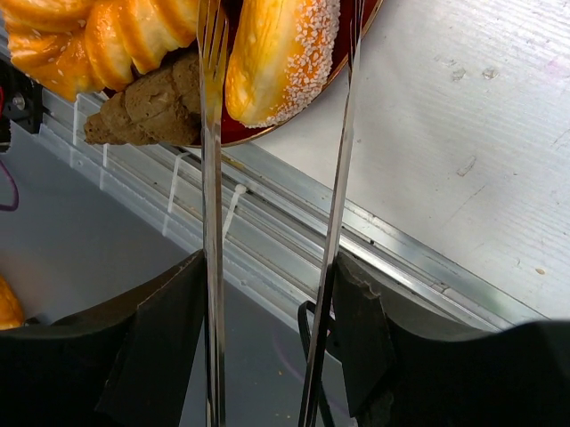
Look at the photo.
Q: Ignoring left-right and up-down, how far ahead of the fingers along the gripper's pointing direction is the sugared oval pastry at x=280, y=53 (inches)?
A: 3.7 in.
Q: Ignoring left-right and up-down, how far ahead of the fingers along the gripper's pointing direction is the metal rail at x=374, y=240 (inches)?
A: 2.8 in.
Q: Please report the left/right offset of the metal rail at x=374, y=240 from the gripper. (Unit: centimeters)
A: 7.2 cm to the right to line up with the metal rail at x=374, y=240.
